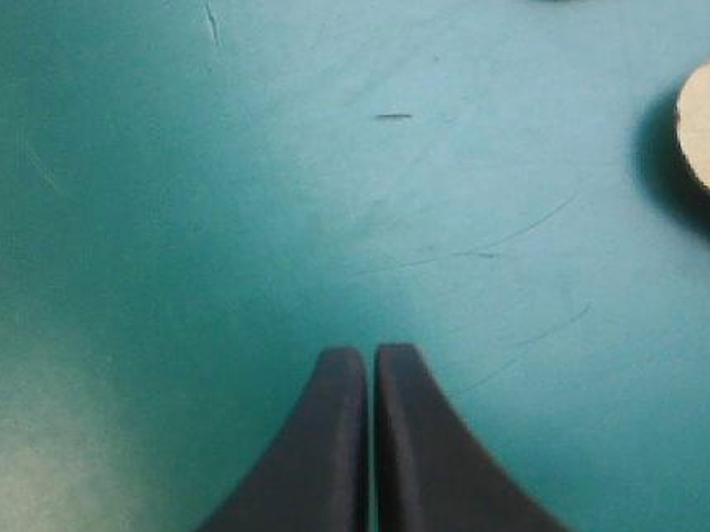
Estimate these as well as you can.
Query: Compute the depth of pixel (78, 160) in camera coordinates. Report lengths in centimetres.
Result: 19.6 centimetres.
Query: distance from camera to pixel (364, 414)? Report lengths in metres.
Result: 0.100 metres.
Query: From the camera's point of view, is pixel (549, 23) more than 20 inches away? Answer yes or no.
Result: No.
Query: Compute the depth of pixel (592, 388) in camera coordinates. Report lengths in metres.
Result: 0.193 metres.
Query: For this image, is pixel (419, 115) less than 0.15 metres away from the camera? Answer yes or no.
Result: No.
